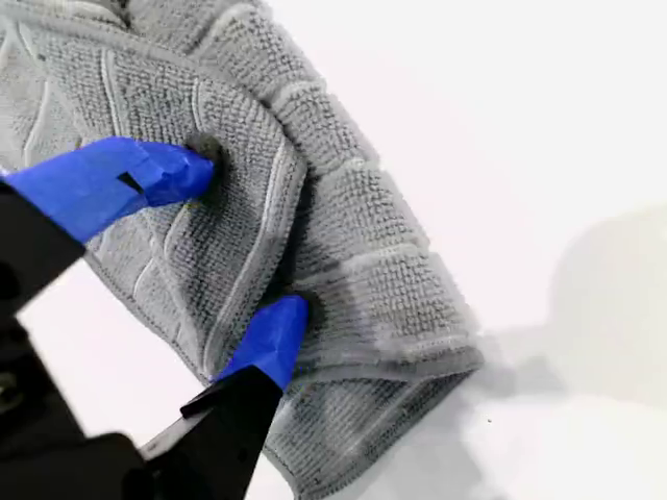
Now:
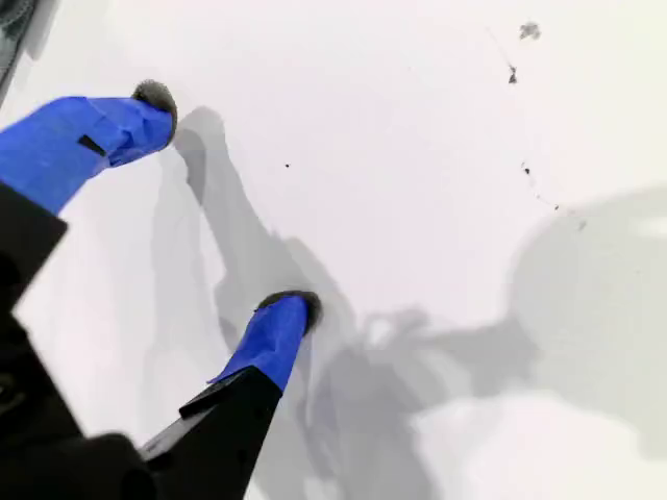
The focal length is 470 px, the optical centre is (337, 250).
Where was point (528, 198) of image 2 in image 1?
out of view
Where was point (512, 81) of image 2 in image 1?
out of view
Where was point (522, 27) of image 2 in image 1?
out of view
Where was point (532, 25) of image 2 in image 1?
out of view
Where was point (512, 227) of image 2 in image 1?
out of view
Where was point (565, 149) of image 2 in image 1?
out of view
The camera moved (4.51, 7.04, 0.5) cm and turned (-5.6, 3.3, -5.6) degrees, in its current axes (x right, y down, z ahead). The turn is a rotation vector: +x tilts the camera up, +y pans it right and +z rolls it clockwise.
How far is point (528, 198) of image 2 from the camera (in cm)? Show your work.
In image 1: out of view, so can't triangulate
Depth ≈ 9.9 cm
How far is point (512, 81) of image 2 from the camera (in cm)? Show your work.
In image 1: out of view, so can't triangulate
Depth ≈ 9.6 cm
